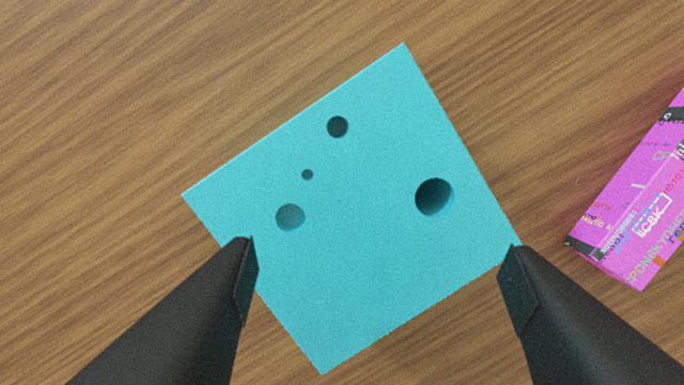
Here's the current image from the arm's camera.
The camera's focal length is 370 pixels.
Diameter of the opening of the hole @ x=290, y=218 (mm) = 12
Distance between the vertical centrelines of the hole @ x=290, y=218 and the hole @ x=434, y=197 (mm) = 57
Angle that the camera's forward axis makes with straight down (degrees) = 11
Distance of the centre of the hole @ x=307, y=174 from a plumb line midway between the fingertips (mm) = 32
